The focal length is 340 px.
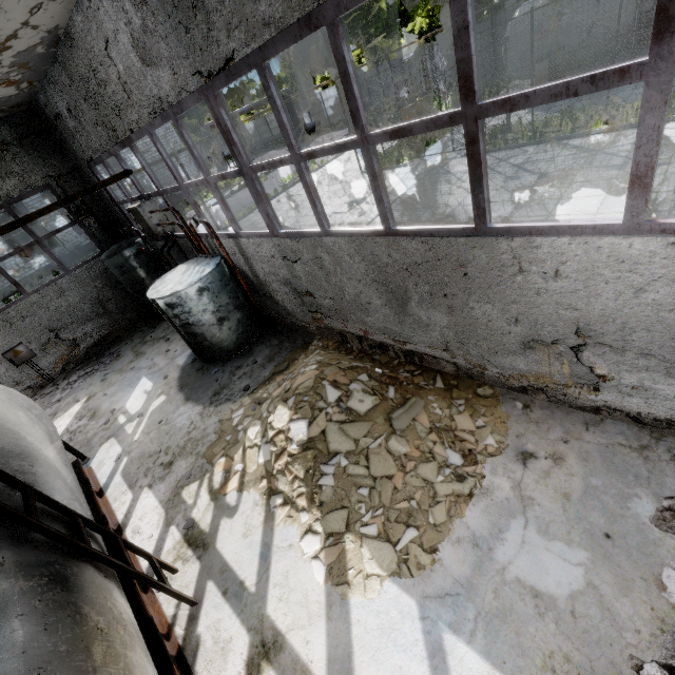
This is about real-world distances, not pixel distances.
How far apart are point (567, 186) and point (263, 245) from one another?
8920 millimetres

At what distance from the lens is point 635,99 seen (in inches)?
485

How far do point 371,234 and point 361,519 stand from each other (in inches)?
154

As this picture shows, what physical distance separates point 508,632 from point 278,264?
650cm

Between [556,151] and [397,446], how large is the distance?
12674 mm

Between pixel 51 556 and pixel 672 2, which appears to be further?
pixel 51 556

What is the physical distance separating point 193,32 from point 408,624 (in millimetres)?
7628

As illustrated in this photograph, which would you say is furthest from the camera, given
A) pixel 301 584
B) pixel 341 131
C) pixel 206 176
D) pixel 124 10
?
pixel 341 131

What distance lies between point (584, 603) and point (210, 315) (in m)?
7.90

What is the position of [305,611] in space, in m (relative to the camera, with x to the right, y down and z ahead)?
(-0.38, 3.21, 3.96)

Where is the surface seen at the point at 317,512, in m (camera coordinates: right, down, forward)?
(-0.27, 2.42, 4.68)

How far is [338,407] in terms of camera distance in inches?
208

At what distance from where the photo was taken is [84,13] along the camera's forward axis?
18.5 feet

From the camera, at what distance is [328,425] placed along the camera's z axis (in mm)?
5113

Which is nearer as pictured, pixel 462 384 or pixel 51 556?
pixel 51 556

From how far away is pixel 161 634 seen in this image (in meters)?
4.22

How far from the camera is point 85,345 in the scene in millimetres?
12203

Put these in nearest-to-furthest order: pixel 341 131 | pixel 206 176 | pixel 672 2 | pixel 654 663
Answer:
pixel 672 2, pixel 654 663, pixel 206 176, pixel 341 131

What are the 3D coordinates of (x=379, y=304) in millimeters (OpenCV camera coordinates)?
(722, -576, 5848)

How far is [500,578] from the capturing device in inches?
141

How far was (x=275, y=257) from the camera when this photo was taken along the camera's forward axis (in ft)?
23.0

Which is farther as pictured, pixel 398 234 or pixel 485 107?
pixel 398 234

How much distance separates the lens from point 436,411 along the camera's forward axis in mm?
5227
